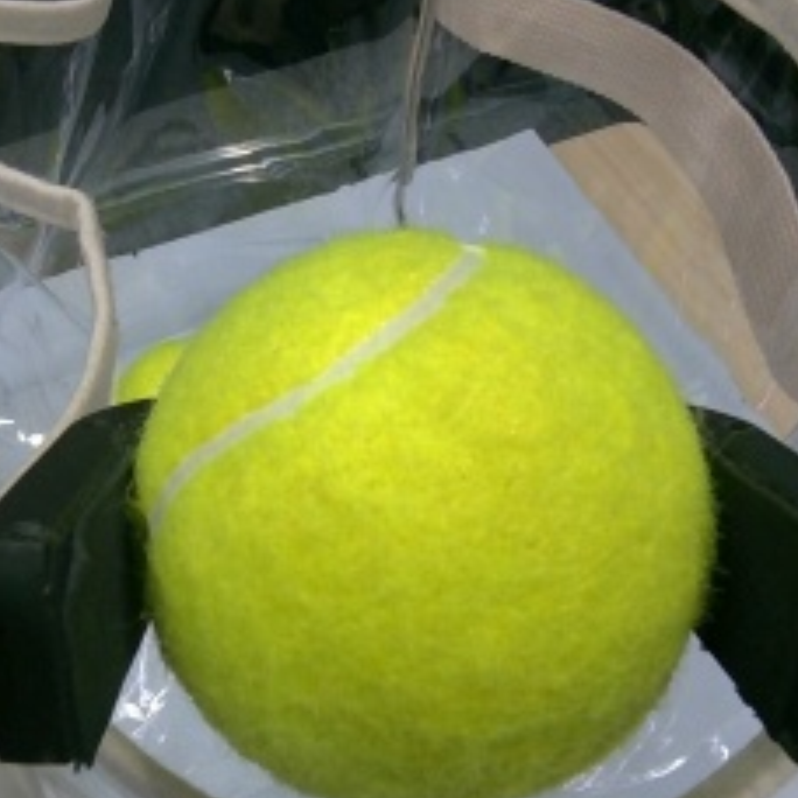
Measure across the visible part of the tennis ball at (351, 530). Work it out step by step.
Physical size ≈ 5.9 cm
Edges: (148, 560), (709, 479)
Size in the image = √((709 − 148)² + (560 − 479)²) = 567 px
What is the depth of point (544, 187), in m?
0.432
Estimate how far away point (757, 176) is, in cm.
21.1
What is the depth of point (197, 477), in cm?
7.4
